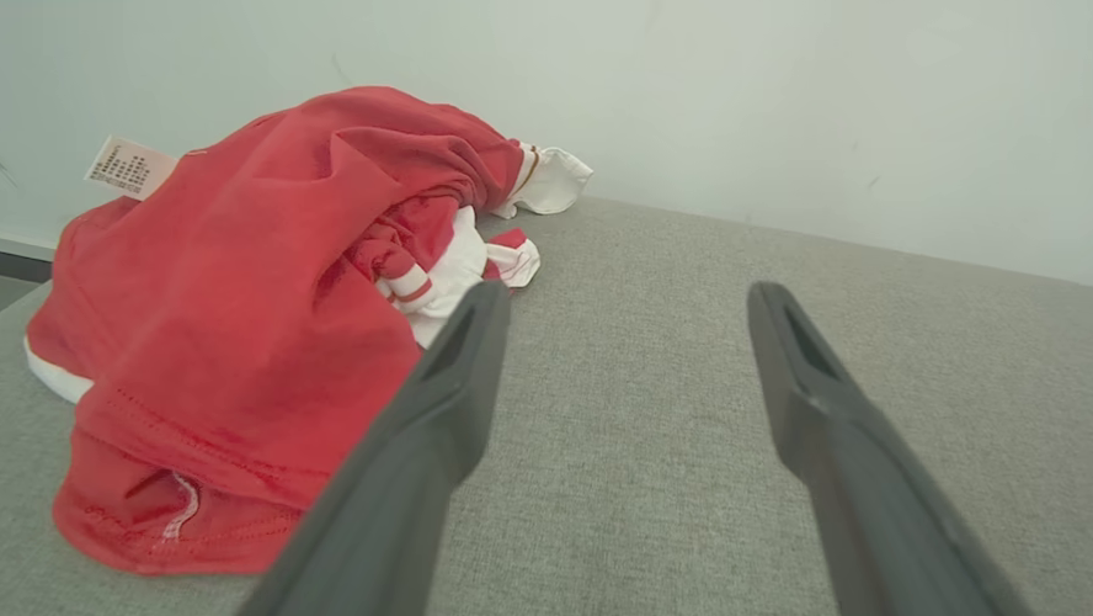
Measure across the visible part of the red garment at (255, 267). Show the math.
True size: about 23.4 cm
Edge pixels: (93, 555), (356, 89)
Size in the image = sqrt((356 - 93)^2 + (555 - 89)^2) = 535 px
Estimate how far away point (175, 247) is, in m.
0.257
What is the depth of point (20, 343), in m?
0.274
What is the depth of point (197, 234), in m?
0.236
